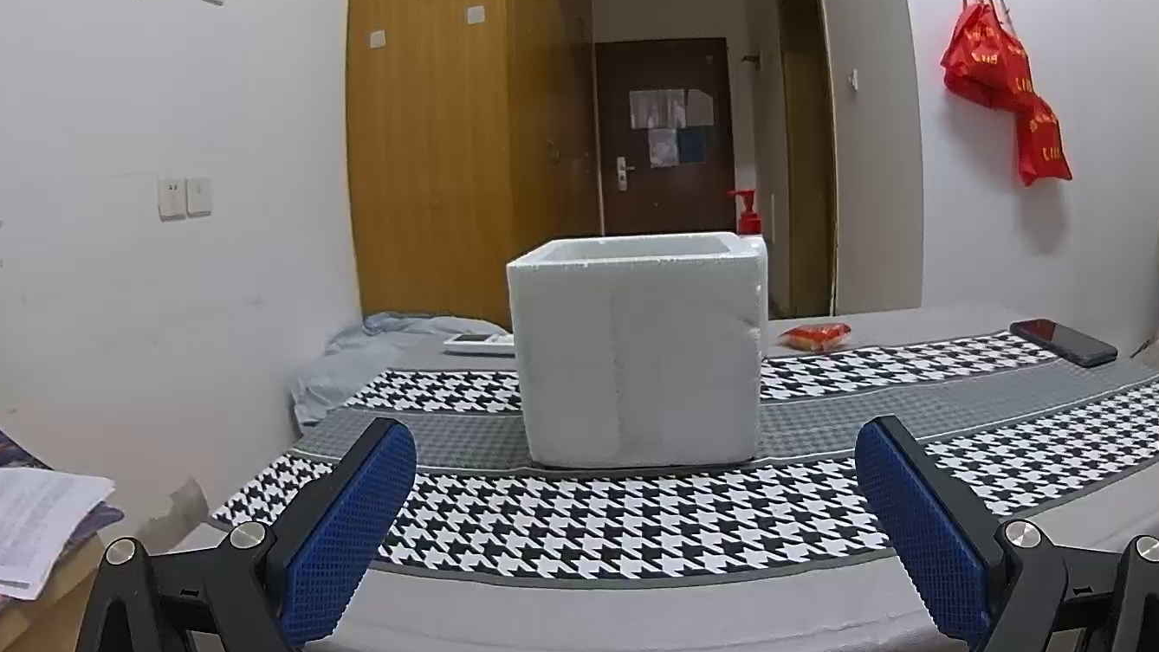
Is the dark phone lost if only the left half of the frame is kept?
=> Yes
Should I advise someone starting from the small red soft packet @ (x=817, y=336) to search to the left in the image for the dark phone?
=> No
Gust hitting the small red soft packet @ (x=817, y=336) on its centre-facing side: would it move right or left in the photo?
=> Right
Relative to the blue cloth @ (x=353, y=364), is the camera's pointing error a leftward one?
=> No
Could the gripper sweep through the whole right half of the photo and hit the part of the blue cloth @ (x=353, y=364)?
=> No
